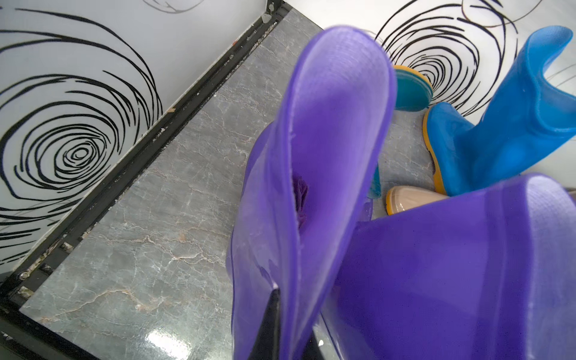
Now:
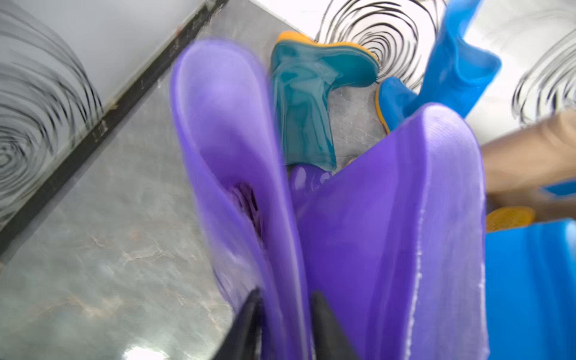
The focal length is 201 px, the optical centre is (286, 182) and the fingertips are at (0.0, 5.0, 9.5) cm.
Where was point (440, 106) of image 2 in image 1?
[543, 176]
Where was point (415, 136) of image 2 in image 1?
[514, 206]
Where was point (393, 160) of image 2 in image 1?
[481, 222]
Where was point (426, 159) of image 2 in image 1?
[531, 238]
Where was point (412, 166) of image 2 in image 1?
[509, 238]
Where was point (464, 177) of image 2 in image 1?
[564, 258]
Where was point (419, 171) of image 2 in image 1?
[521, 248]
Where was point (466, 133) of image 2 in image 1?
[568, 209]
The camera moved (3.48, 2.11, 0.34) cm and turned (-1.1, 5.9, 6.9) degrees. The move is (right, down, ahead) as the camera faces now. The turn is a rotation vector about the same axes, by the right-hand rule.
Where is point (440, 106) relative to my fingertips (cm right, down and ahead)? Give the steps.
In image 1: (543, 176)
Lens distortion: small
Corrected for the turn = (543, 176) rotated by (1.1, -5.9, -6.9) degrees = (493, 147)
Parallax in x = 493 - 440 = 53 px
Pixels from centre = 493 - 286 = 207 px
Depth = (focal length * move right - pixels from centre * move ahead) / parallax = (201 * 3.48 - 207 * 0.34) / 53 = (699.48 - 70.38) / 53 = 629.1 / 53 = 11.9 cm
Right of the camera ~ 9.1 cm
Down from the camera ~ -4.2 cm
Offset = (right, down, depth) - fingertips = (9.1, -4.2, 11.9) - (0.0, 5.0, 9.5) = (9.1, -9.2, 2.4) cm
Between the fingers? no
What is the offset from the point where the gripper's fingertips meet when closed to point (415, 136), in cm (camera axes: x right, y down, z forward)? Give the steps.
In image 1: (514, 206)
Lens distortion: small
Corrected for the turn = (514, 206) rotated by (1.1, -5.9, -6.9) degrees = (472, 176)
Parallax in x = 472 - 415 = 57 px
Pixels from centre = 472 - 286 = 186 px
Depth = (focal length * move right - pixels from centre * move ahead) / parallax = (201 * 3.48 - 186 * 0.34) / 57 = (699.48 - 63.24) / 57 = 636.24 / 57 = 11.2 cm
Right of the camera ~ 7.2 cm
Down from the camera ~ -2.4 cm
Offset = (right, down, depth) - fingertips = (7.2, -2.4, 11.2) - (0.0, 5.0, 9.5) = (7.2, -7.4, 1.7) cm
Between the fingers? no
